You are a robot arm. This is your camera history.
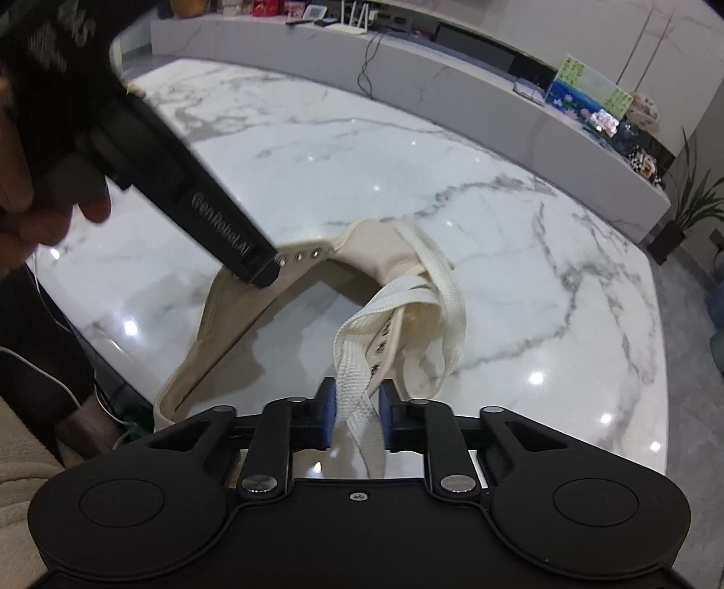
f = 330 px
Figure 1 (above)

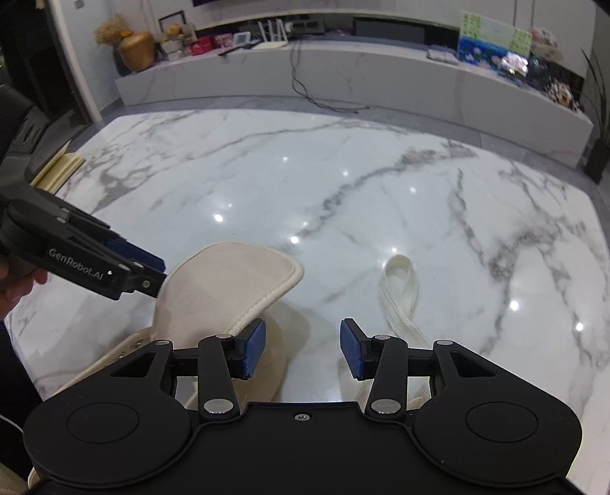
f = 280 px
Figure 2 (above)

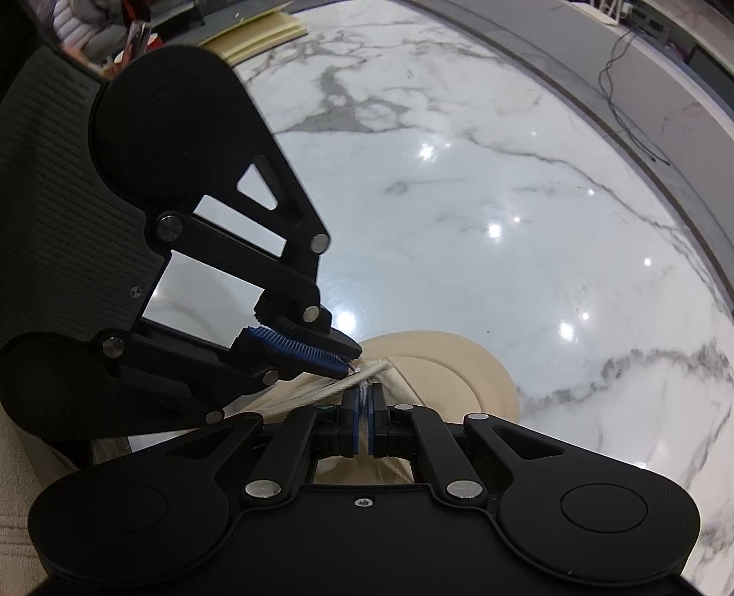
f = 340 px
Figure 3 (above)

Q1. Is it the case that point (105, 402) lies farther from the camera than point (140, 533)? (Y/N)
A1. Y

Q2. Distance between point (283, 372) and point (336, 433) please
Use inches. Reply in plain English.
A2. Just about 1.6 inches.

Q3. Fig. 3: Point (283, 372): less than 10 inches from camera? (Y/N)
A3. Y

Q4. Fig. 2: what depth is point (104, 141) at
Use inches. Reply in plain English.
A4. 21.9 inches.

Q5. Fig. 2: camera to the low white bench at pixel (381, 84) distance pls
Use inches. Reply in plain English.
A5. Estimated at 47.2 inches.

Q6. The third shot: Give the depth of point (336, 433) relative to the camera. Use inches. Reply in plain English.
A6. Around 4.0 inches.

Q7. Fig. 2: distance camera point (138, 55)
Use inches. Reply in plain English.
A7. Around 61.4 inches.

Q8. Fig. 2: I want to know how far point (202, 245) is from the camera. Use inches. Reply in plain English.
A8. Somewhere near 11.7 inches.

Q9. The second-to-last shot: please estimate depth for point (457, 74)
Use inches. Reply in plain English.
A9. 38.5 inches, roughly.

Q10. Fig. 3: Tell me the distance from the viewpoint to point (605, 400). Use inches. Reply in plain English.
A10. That's 8.2 inches.

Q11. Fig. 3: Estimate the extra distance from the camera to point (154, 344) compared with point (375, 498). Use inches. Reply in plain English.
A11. That's about 1.4 inches.

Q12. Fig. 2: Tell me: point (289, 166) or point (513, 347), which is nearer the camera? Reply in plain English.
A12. Point (513, 347) is nearer.

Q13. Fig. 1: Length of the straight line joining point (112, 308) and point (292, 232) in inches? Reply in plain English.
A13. Close to 7.6 inches.

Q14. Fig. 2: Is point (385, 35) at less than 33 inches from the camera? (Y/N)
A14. N

